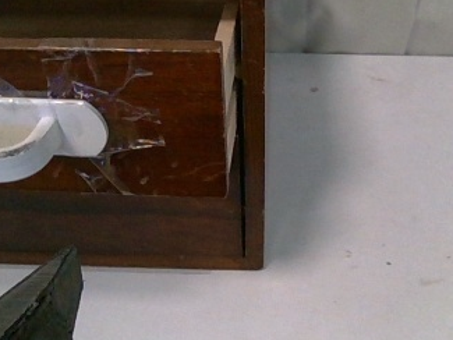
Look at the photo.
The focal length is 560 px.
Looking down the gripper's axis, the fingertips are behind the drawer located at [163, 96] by 14.2 centimeters.
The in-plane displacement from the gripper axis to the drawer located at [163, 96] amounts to 4.8 centimeters to the left and 3.6 centimeters down.
